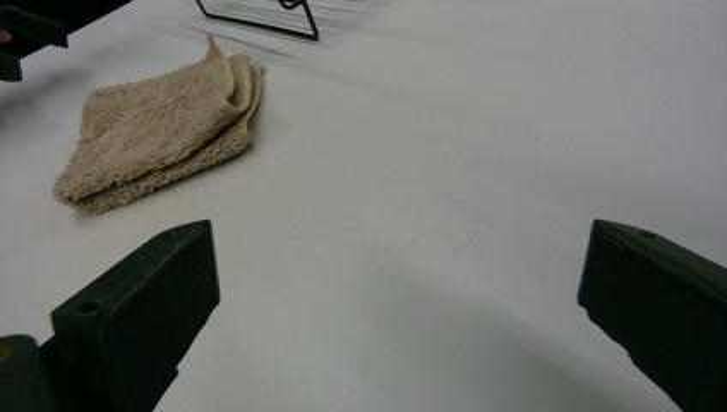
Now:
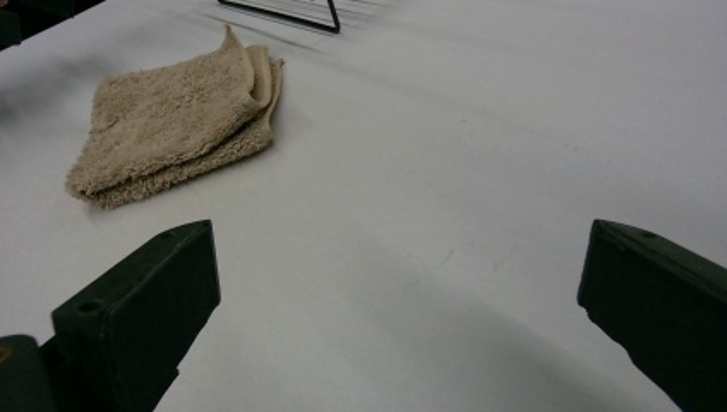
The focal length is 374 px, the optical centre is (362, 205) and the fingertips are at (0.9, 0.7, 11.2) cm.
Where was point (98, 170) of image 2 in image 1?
[84, 177]
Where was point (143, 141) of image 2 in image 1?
[128, 148]
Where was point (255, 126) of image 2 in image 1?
[233, 130]
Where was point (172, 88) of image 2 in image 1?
[157, 98]
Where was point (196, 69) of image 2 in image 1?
[180, 79]
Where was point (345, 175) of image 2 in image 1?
[320, 173]
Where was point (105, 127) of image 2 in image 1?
[93, 137]
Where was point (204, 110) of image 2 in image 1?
[187, 117]
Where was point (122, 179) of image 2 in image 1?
[107, 184]
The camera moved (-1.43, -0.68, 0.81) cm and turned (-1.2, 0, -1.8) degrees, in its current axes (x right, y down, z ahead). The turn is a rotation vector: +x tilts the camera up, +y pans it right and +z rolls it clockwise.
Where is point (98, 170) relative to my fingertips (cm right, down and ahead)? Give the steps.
In image 1: (84, 177)
Lens distortion: small, but the point shifts too little to triangulate reliably
Depth by eye: about 21.7 cm
Right of the camera: about -15.5 cm
Down from the camera: about -2.0 cm
From the fingertips = (right, down, depth) - fingertips = (-15.5, -2.0, 21.7) - (0.9, 0.7, 11.2) = (-16.4, -2.7, 10.5) cm
If I closed now, would that point be between the fingertips? no
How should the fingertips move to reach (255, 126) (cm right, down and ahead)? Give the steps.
In image 1: (233, 130)
Lens distortion: small
Corrected for the turn = (233, 130) rotated by (1.2, 0, 1.8) degrees = (235, 118)
Disparity in x = 235 - 255 = -20 px
Pixels from centre = 235 - 362 = -127 px
Depth = (focal length * move right - pixels from centre * move ahead) / disparity = (374 * (-1.43) - (-127) * 0.81) / (-20) = (-534.82 - (-102.87)) / (-20) = -431.95 / (-20) = 21.6 cm
Right of the camera = (x - centre x) * depth / focal length = (255 - 362) * 21.6 / 374 = -6.2 cm
Down from the camera = (y - centre y) * depth / focal length = (126 - 205) * 21.6 / 374 = -4.6 cm
From the fingertips = (right, down, depth) - fingertips = (-6.2, -4.6, 21.6) - (0.9, 0.7, 11.2) = (-7.1, -5.3, 10.4) cm
If I closed now, would that point be between the fingertips? no
